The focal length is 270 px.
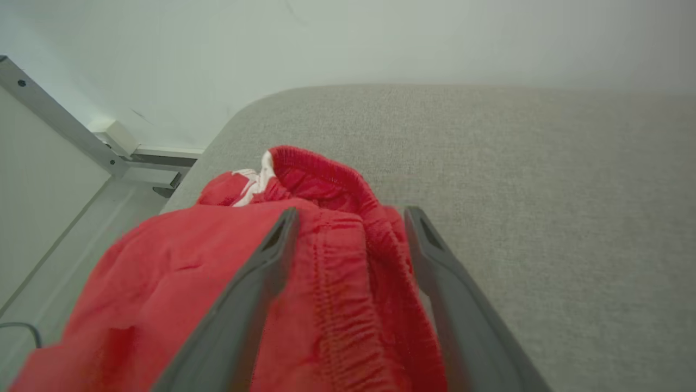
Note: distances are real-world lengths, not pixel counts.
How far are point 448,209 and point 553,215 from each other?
0.064m

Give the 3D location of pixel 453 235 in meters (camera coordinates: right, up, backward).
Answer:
(0.066, -0.017, -0.167)

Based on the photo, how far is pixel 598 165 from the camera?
0.188 meters

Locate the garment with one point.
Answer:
[163,283]

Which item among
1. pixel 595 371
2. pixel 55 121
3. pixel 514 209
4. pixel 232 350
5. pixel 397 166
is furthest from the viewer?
pixel 55 121

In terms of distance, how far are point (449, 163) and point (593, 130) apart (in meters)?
0.132

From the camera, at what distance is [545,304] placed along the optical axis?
133mm

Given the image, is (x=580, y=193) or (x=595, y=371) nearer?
(x=595, y=371)

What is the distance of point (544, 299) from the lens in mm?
135

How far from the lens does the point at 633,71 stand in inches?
12.14

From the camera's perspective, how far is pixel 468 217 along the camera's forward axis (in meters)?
0.174

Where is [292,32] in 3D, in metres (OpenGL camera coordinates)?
(-0.079, 0.247, -0.369)

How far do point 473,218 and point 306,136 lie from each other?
169 millimetres

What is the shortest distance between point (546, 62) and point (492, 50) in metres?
0.069

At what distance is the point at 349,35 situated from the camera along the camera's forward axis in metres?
0.353

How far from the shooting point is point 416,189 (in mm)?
197

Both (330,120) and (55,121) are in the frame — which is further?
(55,121)

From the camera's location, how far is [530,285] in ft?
0.461
